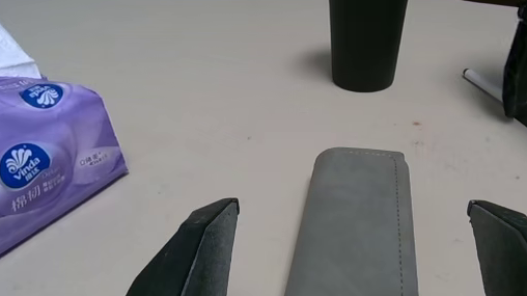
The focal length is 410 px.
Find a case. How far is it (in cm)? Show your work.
Location: (351, 249)
Edge pixels: (290, 266), (416, 266)
Size in the image = 416 - 290 = 126 px
True size ≈ 5.7 cm
Distance = focal length · true size / size in the image = 410 · 5.7 / 126 = 18.5 cm
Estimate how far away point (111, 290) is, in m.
0.20
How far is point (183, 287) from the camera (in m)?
0.08
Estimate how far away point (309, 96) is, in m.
0.37
